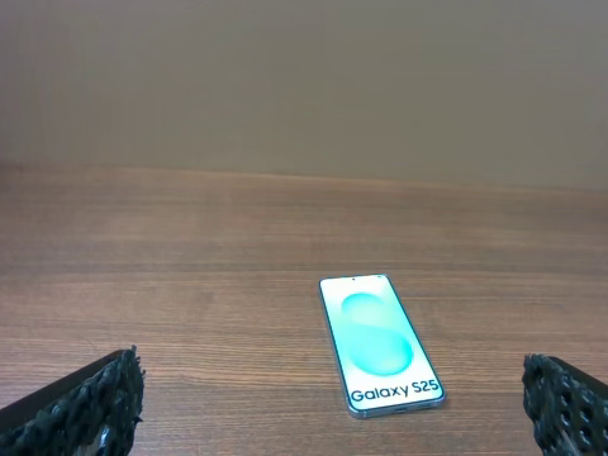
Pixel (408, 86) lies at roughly 55 cm from the camera.
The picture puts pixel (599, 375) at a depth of 30 cm.
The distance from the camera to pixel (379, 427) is 26 cm.
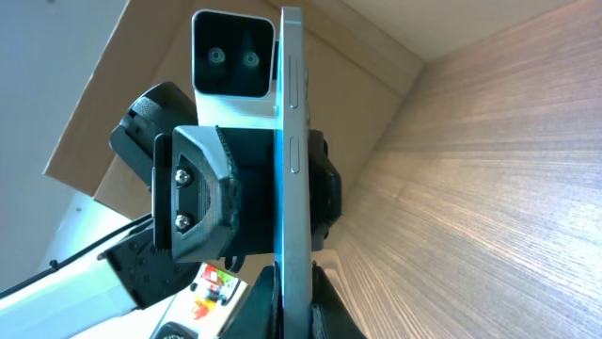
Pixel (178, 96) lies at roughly 24 cm from the camera.
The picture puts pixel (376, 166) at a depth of 76 cm.
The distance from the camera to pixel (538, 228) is 31 cm.
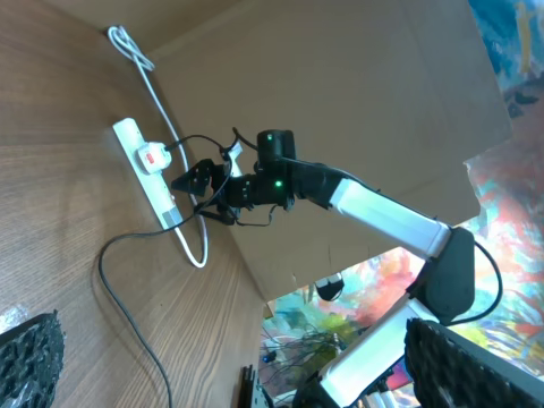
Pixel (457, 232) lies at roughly 55 cm from the camera.
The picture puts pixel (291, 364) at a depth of 272 cm.
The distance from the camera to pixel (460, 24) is 93 cm.
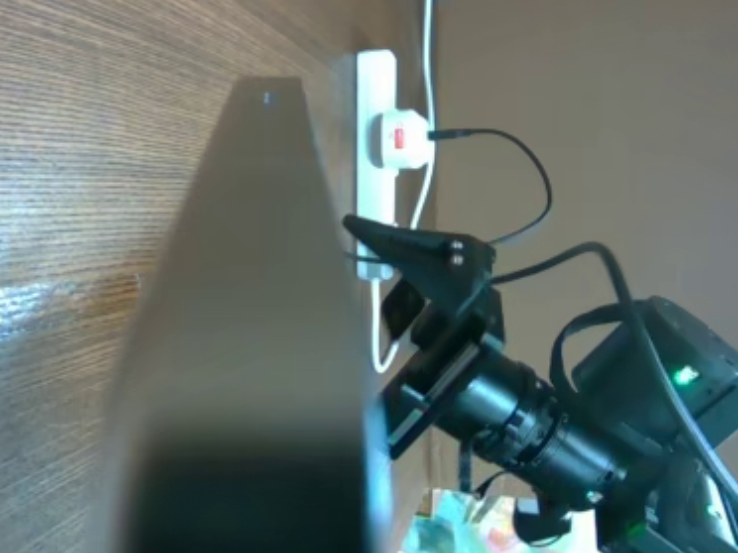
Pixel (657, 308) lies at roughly 35 cm from the camera.
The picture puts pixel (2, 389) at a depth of 20 cm.
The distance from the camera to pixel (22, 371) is 21 cm.
